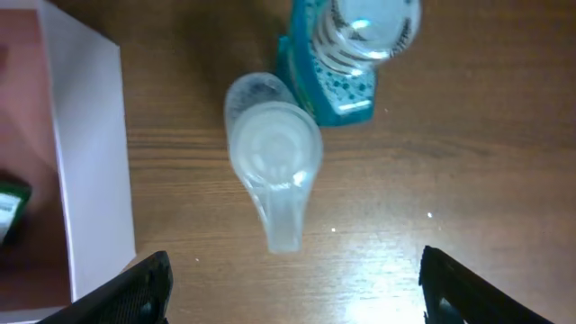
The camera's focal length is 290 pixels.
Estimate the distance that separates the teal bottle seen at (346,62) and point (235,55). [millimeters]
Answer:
approx. 175 millimeters
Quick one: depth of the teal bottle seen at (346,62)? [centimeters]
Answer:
approx. 11.0 centimeters
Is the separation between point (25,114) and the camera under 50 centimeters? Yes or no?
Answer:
yes
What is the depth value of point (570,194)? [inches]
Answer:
approx. 12.2 inches
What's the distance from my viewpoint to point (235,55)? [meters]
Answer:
approx. 0.260 meters
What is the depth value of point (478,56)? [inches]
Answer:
approx. 11.1 inches
